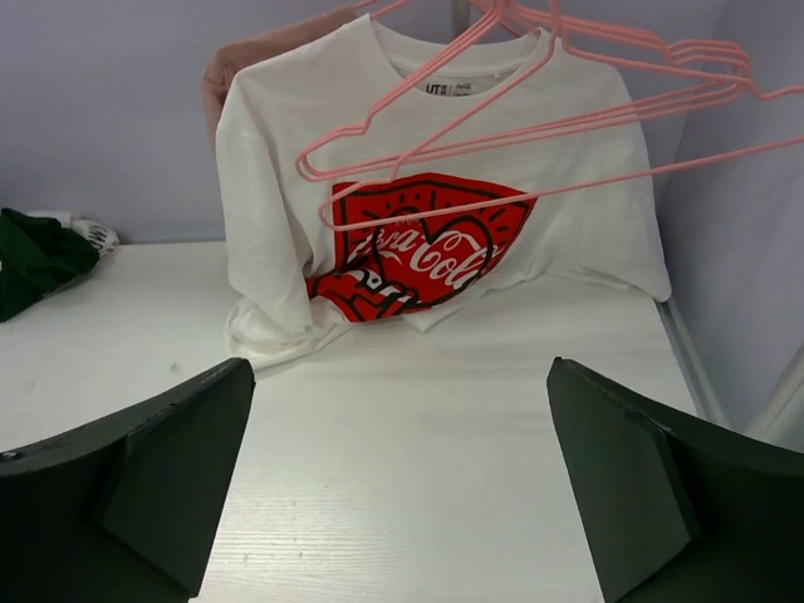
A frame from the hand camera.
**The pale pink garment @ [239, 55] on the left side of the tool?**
yes

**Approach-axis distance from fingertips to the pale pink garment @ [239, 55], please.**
That'd be 0.387 meters.

